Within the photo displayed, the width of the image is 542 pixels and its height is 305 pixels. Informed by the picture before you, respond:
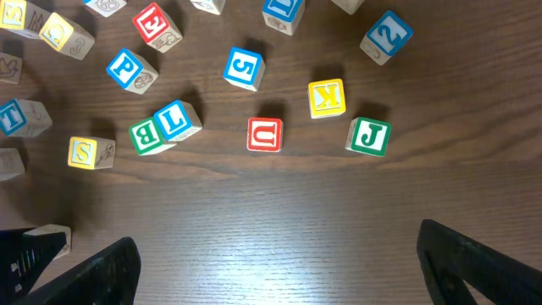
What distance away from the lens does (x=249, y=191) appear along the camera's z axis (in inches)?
11.28

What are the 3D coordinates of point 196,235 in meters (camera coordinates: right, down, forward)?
(-0.077, 0.090, 0.295)

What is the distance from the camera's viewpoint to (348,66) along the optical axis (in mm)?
270

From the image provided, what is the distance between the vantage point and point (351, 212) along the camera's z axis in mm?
274

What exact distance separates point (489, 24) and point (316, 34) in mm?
159

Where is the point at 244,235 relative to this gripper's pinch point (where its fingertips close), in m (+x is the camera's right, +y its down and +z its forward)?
(-0.025, 0.053, 0.194)

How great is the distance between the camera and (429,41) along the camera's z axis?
0.261 metres

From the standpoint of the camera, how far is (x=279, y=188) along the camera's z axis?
0.927 ft

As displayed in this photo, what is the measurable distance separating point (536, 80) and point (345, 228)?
8.75 inches

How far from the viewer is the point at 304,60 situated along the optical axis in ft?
0.904

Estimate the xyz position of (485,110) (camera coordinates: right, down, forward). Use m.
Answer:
(0.205, -0.038, 0.256)

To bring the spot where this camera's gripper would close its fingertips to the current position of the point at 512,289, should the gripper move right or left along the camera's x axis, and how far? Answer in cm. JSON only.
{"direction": "right", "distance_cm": 5.2}

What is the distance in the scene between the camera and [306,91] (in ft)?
0.906

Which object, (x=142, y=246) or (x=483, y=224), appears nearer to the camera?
(x=483, y=224)

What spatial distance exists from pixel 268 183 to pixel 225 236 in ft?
0.243

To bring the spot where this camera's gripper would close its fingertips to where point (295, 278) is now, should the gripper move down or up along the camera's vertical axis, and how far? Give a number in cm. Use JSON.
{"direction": "down", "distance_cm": 9.6}

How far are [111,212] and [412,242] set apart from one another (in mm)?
321

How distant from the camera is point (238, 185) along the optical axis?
0.944ft

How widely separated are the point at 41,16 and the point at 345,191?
1.222 ft

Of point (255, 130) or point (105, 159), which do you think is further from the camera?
point (105, 159)

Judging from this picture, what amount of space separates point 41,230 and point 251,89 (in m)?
0.277

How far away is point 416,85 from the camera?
0.263 meters

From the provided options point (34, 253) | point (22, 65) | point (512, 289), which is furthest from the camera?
point (22, 65)

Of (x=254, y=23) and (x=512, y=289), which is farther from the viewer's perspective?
(x=254, y=23)

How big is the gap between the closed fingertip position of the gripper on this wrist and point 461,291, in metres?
0.060

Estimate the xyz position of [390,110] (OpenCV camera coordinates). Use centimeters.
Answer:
(11.9, -4.0, 26.7)

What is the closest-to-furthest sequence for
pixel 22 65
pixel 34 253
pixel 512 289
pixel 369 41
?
pixel 512 289, pixel 369 41, pixel 34 253, pixel 22 65
